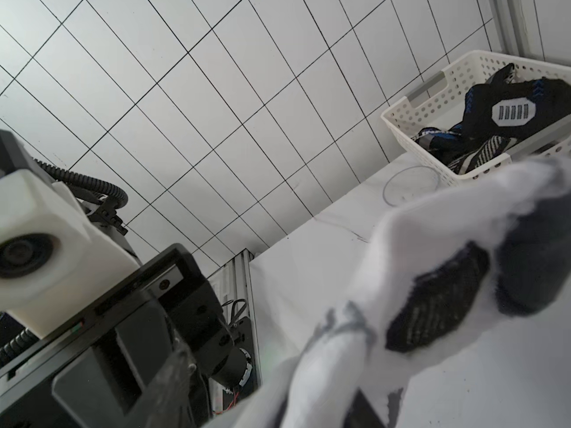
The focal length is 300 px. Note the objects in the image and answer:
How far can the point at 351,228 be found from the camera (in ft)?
2.079

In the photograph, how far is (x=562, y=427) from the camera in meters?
0.314

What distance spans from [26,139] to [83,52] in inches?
8.54

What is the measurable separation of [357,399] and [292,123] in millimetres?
634

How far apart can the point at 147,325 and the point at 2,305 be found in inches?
2.01

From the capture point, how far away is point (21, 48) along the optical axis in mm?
480

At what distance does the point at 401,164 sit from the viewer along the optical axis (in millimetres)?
666

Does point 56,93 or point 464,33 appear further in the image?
point 464,33

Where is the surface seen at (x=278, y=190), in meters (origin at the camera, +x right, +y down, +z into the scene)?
(-0.023, -0.056, 0.742)

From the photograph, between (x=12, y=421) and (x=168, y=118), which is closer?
(x=12, y=421)

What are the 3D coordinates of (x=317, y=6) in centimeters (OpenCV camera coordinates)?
(5.8, -37.1, 55.9)

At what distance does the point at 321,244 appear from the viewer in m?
0.657

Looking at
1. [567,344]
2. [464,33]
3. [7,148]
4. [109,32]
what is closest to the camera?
[7,148]

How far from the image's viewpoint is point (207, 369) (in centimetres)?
14.1

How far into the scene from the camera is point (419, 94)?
66.6 centimetres

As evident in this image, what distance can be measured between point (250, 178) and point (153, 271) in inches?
22.47

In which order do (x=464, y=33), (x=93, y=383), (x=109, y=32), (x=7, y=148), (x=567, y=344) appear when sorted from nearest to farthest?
(x=7, y=148) → (x=93, y=383) → (x=567, y=344) → (x=109, y=32) → (x=464, y=33)

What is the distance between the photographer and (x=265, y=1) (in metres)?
0.534

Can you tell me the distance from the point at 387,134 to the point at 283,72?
0.289 m

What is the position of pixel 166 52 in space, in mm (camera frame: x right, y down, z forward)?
(-231, -293, 536)

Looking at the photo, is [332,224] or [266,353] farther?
[332,224]

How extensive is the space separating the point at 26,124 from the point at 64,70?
0.456ft

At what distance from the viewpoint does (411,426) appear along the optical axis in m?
0.375
